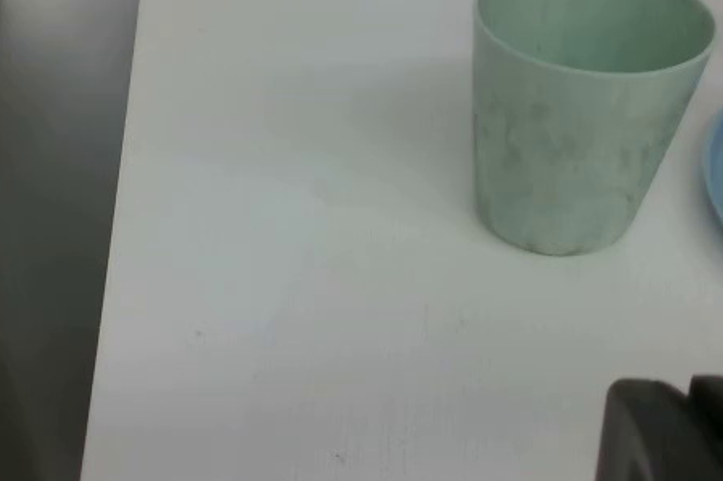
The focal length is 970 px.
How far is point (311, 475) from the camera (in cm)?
29.5
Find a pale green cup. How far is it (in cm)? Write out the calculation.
Position in the image: (586, 98)
Edges: (472, 106), (686, 106)
Apparent size = 686 - 472 = 214 px
Actual size ≈ 7.1 cm
Depth = focal length · actual size / apparent size = 970 · 7.1 / 214 = 32.2 cm
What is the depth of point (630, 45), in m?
0.363
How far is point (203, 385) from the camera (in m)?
0.323
